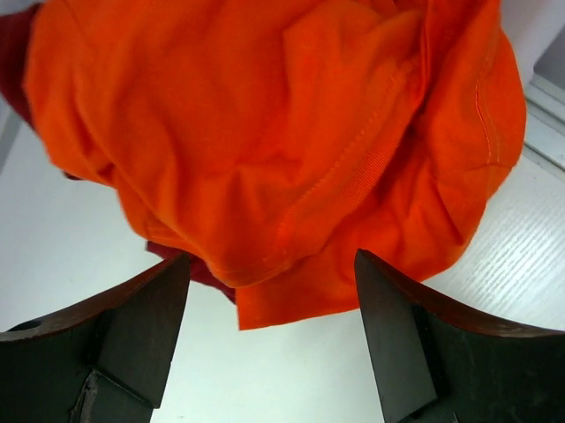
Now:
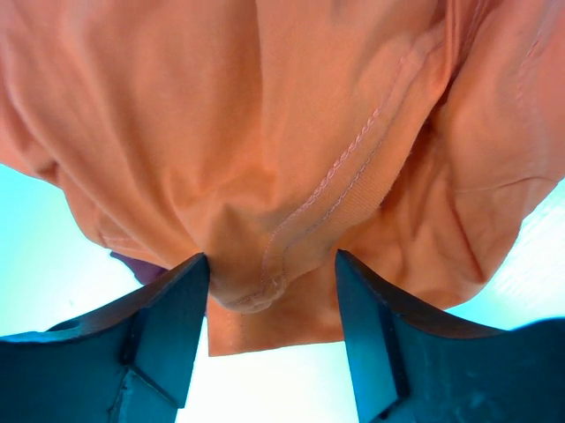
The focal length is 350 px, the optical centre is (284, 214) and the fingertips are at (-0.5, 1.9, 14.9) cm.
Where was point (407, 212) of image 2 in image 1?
[400, 199]
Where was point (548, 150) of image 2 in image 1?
[501, 143]
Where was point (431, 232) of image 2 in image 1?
[419, 210]
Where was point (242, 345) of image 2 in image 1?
[267, 319]
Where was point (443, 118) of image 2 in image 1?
[423, 124]
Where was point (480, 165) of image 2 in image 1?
[453, 155]
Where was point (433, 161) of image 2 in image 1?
[417, 158]
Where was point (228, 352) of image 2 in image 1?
[255, 326]
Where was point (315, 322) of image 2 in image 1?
[327, 295]
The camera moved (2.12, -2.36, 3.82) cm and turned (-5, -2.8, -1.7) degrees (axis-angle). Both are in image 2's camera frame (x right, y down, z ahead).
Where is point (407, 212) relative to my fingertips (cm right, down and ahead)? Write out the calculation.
Match in image 1: (400, 199)
Lens distortion: small
Without the rotation = (400, 199) rotated by (5, 2.8, 1.7) degrees = (421, 171)
Shift in y = 171 - 212 = -41 px
Pixels from centre = 171 - 214 = -43 px
Depth = (focal length * move down - pixels from centre * move ahead) / shift = (350 * (-2.36) - (-43) * 3.82) / (-41) = (-826 - (-164.26)) / (-41) = -661.74 / (-41) = 16.1 cm
Right of the camera = (x - centre x) * depth / focal length = (407 - 284) * 16.1 / 350 = 5.7 cm
Down from the camera = (y - centre y) * depth / focal length = (212 - 214) * 16.1 / 350 = -0.1 cm
From the fingertips = (right, down, depth) - fingertips = (5.7, -0.1, 16.1) - (-0.5, 1.9, 14.9) = (6.2, -2.0, 1.2) cm
Is that point where the fingertips would close? no
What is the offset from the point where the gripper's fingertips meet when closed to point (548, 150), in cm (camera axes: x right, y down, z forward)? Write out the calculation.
Match in image 1: (501, 143)
Lens distortion: small
Without the rotation = (501, 143) rotated by (5, 2.8, 1.7) degrees = (533, 115)
Shift in y = 115 - 150 = -35 px
Pixels from centre = 115 - 214 = -99 px
Depth = (focal length * move down - pixels from centre * move ahead) / shift = (350 * (-2.36) - (-99) * 3.82) / (-35) = (-826 - (-378.18)) / (-35) = -447.82 / (-35) = 12.8 cm
Right of the camera: about 9.8 cm
Down from the camera: about -2.4 cm
From the fingertips = (right, down, depth) - fingertips = (9.8, -2.4, 12.8) - (-0.5, 1.9, 14.9) = (10.3, -4.3, -2.1) cm
Is that point where the fingertips would close? no
